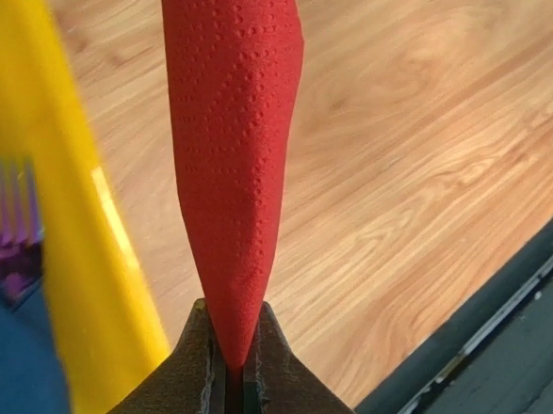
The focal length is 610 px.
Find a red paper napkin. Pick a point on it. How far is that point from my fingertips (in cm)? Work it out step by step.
Where the fingertips would meet: pixel (238, 321), depth ≈ 14.9 cm
Red paper napkin: pixel (230, 17), depth ≈ 8.7 cm
Ahead = object depth − fingertip depth = 8.7 − 14.9 = -6.2 cm
Right of the fingertips ≈ -0.1 cm
Down from the fingertips ≈ -5.1 cm
Total distance = √(ahead² + right² + down²) = √((-6.2)² + (-0.1)² + (-5.1)²) = 8.0 cm
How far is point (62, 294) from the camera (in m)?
0.293
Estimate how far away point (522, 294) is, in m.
0.477
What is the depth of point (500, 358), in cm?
45.8
